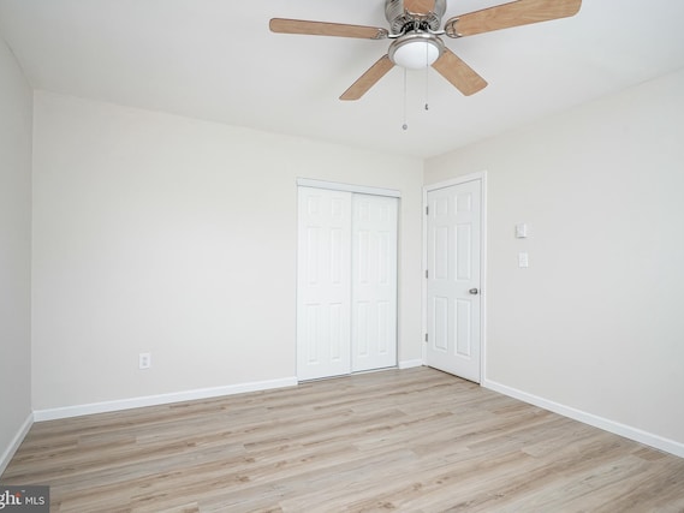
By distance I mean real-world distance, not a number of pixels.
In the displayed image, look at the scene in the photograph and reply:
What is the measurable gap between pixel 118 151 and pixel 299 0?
6.85ft

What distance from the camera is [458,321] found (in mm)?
3879

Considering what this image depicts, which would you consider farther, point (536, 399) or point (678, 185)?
point (536, 399)

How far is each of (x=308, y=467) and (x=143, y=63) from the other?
9.00ft

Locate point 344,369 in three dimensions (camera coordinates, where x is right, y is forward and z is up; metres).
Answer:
(0.03, 3.96, -1.24)

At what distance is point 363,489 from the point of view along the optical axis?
1926 mm

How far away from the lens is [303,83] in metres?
2.58

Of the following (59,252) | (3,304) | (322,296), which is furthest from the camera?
(322,296)

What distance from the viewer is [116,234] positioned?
118 inches

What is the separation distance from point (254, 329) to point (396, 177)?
233 centimetres

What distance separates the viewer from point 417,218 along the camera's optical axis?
4.36 metres

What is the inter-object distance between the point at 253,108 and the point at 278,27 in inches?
60.7

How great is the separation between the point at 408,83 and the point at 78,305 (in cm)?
302

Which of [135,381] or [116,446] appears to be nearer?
[116,446]

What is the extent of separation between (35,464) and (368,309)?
2.95 metres

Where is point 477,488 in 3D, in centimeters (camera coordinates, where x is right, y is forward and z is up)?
(74, 194, -126)

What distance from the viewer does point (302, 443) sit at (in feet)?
7.98

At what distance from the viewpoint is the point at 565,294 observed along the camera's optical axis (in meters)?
2.89

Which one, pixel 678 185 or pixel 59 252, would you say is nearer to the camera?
pixel 678 185

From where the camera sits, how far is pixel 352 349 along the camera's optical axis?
4037mm

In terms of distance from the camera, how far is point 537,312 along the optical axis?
3.10m

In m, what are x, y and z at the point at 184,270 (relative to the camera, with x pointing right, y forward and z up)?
(-1.39, 3.23, -0.13)

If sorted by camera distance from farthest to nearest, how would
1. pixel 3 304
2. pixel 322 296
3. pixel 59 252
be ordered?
pixel 322 296 > pixel 59 252 > pixel 3 304
